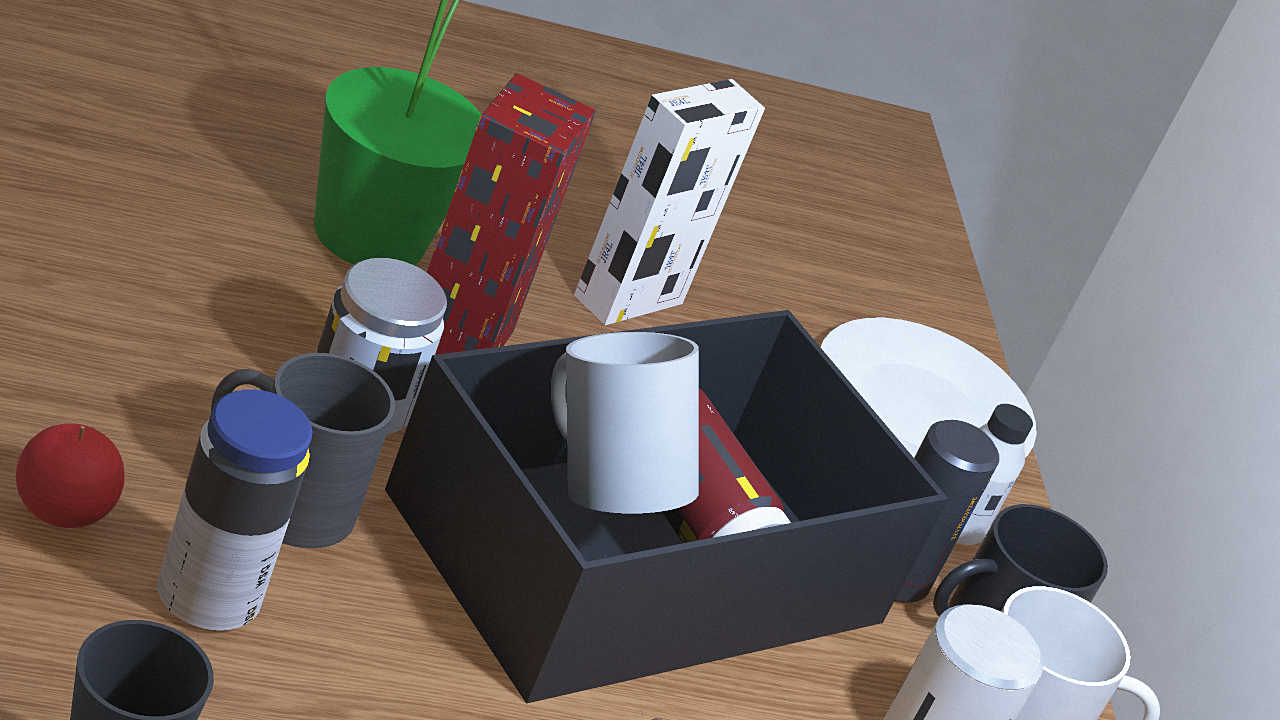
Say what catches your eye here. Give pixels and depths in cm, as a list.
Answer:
- jar [388,326]: 171.4 cm

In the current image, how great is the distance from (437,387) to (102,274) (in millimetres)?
301

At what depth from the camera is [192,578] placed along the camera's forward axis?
1555 millimetres

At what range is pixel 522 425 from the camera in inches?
69.39

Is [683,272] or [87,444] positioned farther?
[683,272]

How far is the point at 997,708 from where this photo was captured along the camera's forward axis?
1629 millimetres

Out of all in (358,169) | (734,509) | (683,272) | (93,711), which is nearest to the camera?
(93,711)

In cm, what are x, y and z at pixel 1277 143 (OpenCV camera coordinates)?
(55.3, -18.8, 223.4)

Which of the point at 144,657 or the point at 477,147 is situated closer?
the point at 144,657

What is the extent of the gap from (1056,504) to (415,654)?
3.436ft

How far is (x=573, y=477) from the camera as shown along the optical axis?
1661 millimetres

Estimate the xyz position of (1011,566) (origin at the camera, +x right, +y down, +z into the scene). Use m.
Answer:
(0.254, 0.141, 1.763)

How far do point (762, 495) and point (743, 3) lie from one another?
2.156m

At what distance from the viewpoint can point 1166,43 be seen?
4125 mm

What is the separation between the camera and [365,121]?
187.2 cm

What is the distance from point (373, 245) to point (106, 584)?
41.2 cm

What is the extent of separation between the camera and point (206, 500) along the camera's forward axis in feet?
4.994

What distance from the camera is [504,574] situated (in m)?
1.628
